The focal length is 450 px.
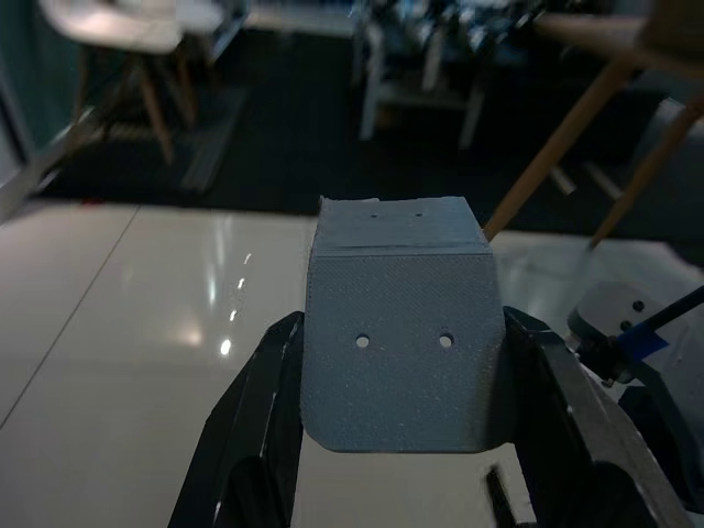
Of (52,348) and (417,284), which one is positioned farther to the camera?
(52,348)

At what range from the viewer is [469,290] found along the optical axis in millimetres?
97

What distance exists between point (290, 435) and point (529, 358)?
0.157 ft

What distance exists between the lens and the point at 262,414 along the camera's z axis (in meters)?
0.072

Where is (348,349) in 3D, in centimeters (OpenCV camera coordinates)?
(-0.2, 1.8, 9.6)

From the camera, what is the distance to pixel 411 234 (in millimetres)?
110

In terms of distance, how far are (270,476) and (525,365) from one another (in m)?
0.052

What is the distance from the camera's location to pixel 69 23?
1.257m

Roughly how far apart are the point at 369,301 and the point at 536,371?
3.6cm

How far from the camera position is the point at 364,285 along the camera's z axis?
10.0 cm

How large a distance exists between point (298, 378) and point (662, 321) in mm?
297

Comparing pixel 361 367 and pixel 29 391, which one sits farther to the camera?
pixel 29 391

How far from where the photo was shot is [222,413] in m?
0.075

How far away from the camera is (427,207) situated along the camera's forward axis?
0.428ft

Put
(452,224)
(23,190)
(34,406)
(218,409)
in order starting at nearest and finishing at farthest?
(218,409)
(452,224)
(34,406)
(23,190)

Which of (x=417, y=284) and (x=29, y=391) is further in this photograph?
(x=29, y=391)

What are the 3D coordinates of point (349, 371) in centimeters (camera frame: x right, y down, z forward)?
(-0.1, 2.3, 9.5)

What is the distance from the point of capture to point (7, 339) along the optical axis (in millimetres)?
916

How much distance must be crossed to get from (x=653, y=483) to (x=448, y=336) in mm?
43

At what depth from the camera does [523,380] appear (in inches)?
3.46

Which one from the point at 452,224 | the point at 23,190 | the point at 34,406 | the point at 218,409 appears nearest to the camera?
the point at 218,409

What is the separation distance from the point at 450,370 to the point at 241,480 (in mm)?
47

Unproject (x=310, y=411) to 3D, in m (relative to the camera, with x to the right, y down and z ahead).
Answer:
(-0.010, 0.031, 0.094)
